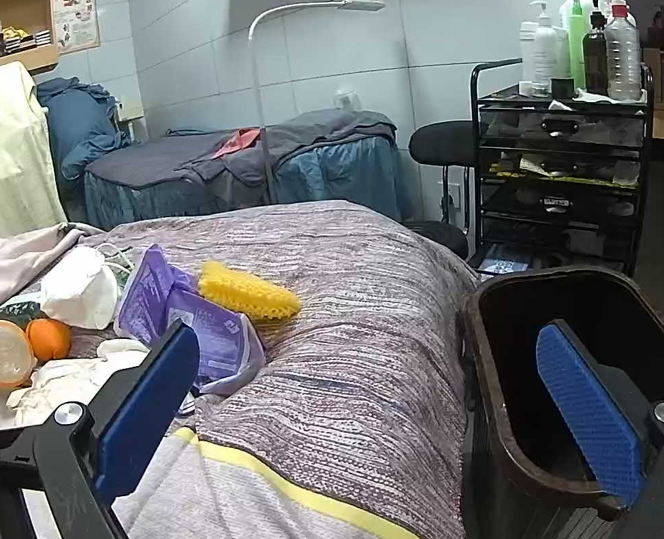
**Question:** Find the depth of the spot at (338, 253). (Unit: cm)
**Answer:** ~45.7 cm

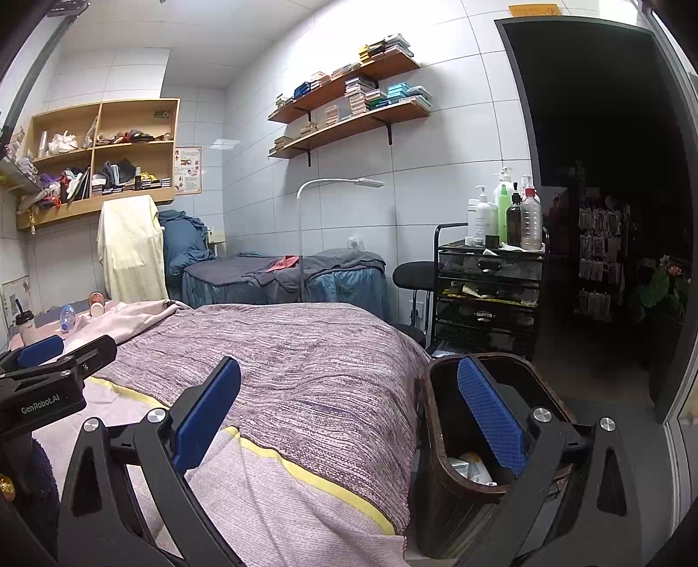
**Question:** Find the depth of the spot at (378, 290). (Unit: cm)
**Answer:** ~132.0 cm

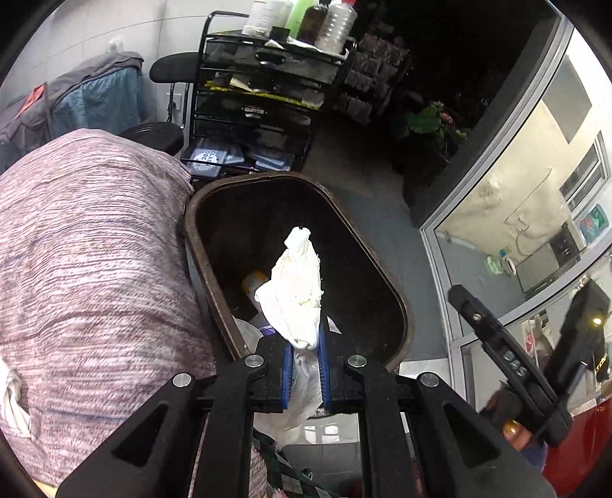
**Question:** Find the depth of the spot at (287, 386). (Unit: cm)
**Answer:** ~6.9 cm

